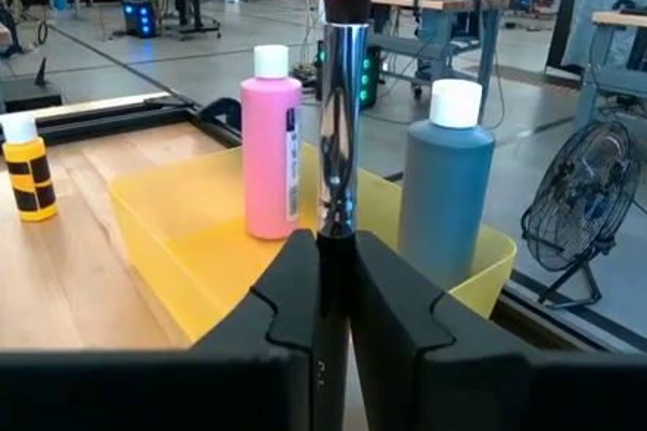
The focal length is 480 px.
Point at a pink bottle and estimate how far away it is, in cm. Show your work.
Position in the image: (271, 146)
Edge pixels: (242, 142), (299, 142)
Size in the image = 299 - 242 = 57 px
Actual size ~ 4.7 cm
Distance = focal length * actual size / size in the image = 480 * 4.7 / 57 = 39.6 cm
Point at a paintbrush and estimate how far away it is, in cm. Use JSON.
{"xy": [336, 117], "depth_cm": 9.3}
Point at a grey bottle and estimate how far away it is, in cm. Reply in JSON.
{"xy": [444, 189], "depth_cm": 22.8}
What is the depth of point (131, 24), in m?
5.718
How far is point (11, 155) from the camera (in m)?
0.423
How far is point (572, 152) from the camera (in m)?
1.773
